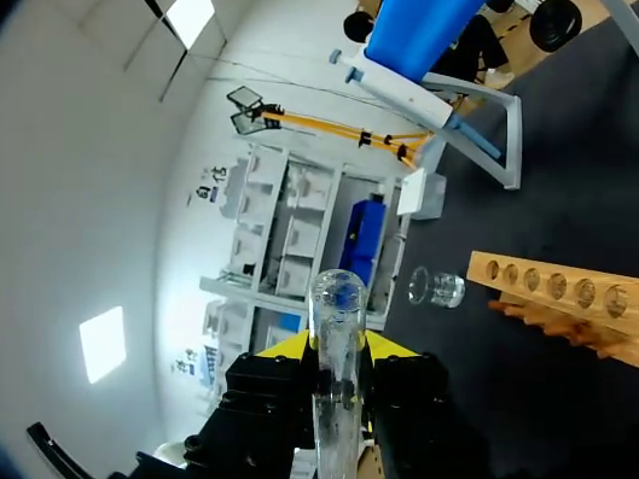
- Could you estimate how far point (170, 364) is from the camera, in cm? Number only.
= 239.9
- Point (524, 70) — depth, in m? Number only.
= 0.941
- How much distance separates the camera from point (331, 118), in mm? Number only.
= 2269
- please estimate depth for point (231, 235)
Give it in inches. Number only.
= 92.4
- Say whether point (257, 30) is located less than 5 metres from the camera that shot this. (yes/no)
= yes
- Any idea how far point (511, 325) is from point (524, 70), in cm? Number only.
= 173.3
